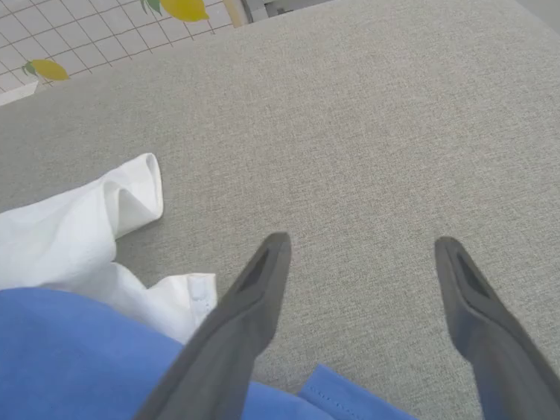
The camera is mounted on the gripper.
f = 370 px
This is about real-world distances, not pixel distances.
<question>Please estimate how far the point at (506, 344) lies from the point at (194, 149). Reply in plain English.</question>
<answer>Best guess: 25.0 cm.</answer>
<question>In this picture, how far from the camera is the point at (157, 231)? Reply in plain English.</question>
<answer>Looks like 24.7 cm.</answer>
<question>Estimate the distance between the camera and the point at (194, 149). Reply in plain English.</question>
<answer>Estimated at 28.2 cm.</answer>
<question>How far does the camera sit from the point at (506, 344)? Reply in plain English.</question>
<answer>6.6 cm, roughly.</answer>
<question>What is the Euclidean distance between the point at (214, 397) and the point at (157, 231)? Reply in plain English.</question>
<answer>About 19.3 cm.</answer>
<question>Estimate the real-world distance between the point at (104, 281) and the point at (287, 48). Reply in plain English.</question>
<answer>24.1 cm</answer>
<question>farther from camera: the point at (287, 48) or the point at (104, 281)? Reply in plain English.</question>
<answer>The point at (287, 48) is the farther one.</answer>
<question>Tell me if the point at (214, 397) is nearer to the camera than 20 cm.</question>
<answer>yes</answer>
